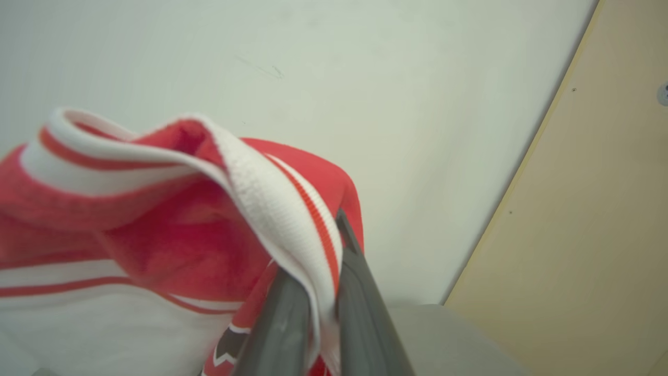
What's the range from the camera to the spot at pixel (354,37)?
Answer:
About 0.399 meters
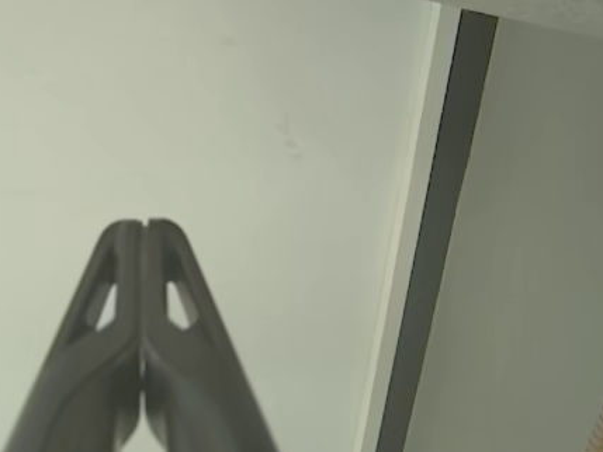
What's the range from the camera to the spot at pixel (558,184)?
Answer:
About 0.671 meters
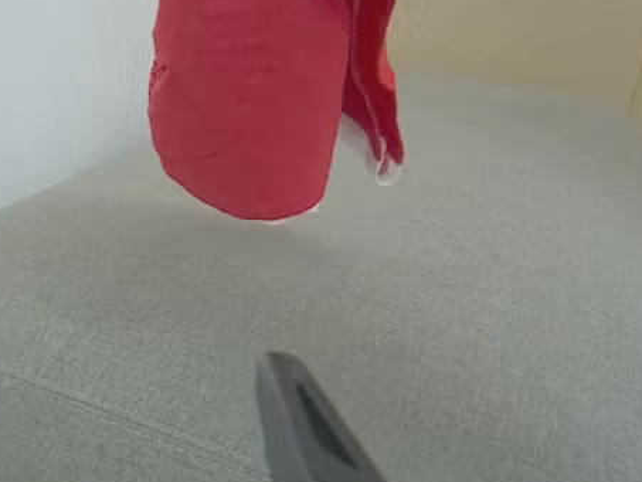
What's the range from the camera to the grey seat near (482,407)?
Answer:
About 0.368 meters
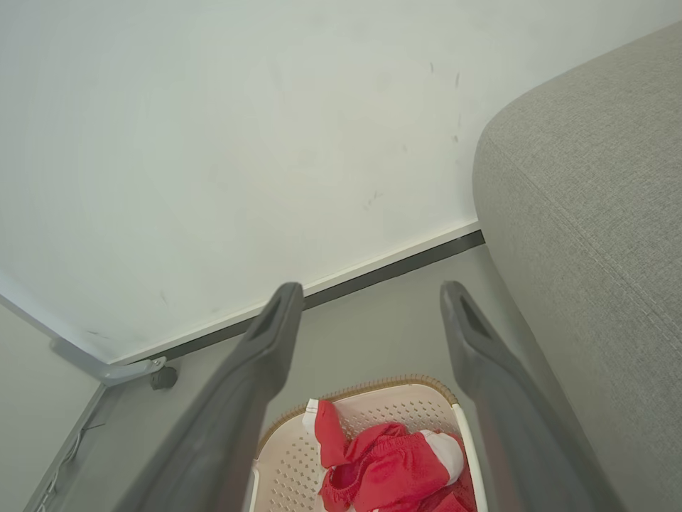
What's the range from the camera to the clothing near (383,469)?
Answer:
About 0.424 meters
